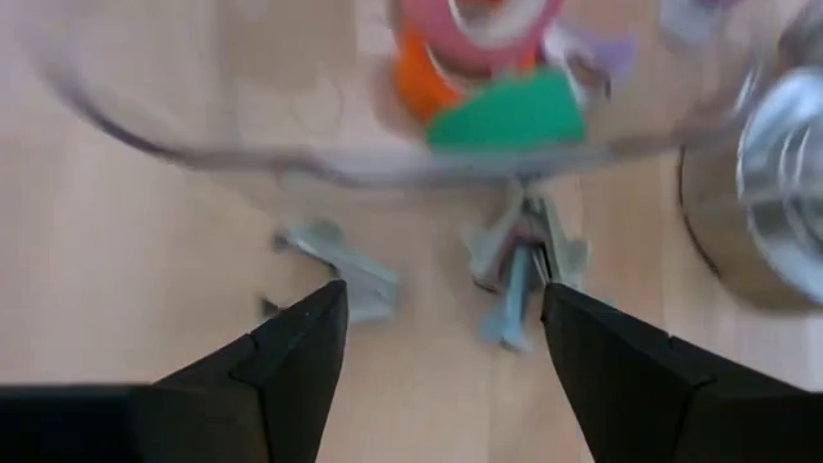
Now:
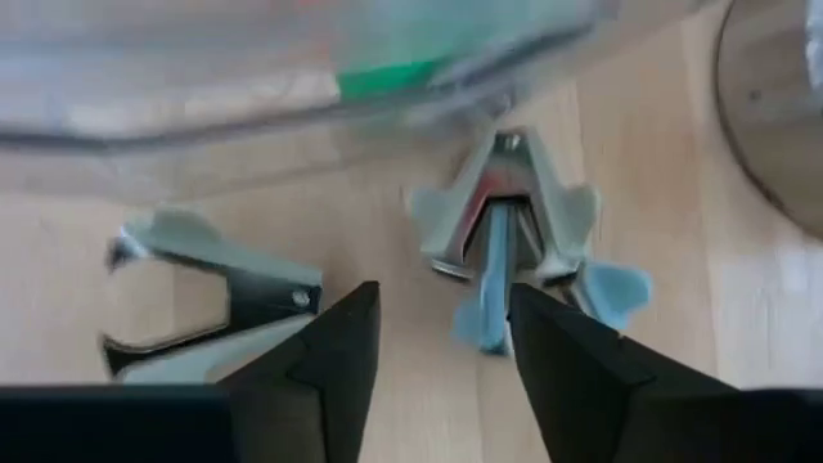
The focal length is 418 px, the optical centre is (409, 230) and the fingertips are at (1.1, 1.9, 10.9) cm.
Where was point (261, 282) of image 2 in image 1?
[362, 276]
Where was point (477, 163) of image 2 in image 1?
[511, 215]
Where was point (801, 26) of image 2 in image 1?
[735, 150]
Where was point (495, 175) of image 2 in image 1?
[522, 225]
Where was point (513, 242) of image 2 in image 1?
[528, 272]
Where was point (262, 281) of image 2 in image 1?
[363, 275]
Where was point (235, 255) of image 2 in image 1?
[351, 253]
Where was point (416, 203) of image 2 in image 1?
[468, 234]
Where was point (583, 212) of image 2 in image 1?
[579, 254]
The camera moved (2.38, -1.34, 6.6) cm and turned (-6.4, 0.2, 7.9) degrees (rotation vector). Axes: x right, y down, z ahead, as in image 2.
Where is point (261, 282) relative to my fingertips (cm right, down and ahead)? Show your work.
In image 1: (362, 276)
Lens distortion: small
Corrected for the turn = (362, 276) rotated by (6.4, -0.2, -7.9) degrees = (364, 235)
Parallax in x = 364 - 261 = 103 px
Pixels from centre = 364 - 409 = -45 px
Depth = (focal length × move right - pixels from centre × move ahead) / parallax = (418 × 2.38 - (-45) × 6.6) / 103 = (994.84 - (-297)) / 103 = 1291.84 / 103 = 12.5 cm
Right of the camera = (x - centre x) × depth / focal length = (261 - 409) × 12.5 / 418 = -4.4 cm
Down from the camera = (y - centre y) × depth / focal length = (282 - 230) × 12.5 / 418 = 1.6 cm
Offset = (right, down, depth) - fingertips = (-4.4, 1.6, 12.5) - (1.1, 1.9, 10.9) = (-5.5, -0.3, 1.6) cm
Is that point where the fingertips would close? no
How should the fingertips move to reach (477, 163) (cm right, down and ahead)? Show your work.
In image 1: (511, 215)
Lens distortion: small
Corrected for the turn = (511, 215) rotated by (6.4, -0.2, -7.9) degrees = (504, 154)
Parallax in x = 504 - 477 = 27 px
Pixels from centre = 504 - 409 = 95 px
Depth = (focal length × move right - pixels from centre × move ahead) / parallax = (418 × 2.38 - 95 × 6.6) / 27 = (994.84 - 627) / 27 = 367.84 / 27 = 13.6 cm
Right of the camera = (x - centre x) × depth / focal length = (477 - 409) × 13.6 / 418 = 2.2 cm
Down from the camera = (y - centre y) × depth / focal length = (163 - 230) × 13.6 / 418 = -2.2 cm
Offset = (right, down, depth) - fingertips = (2.2, -2.2, 13.6) - (1.1, 1.9, 10.9) = (1.1, -4.1, 2.7) cm
Is that point where the fingertips would close? no
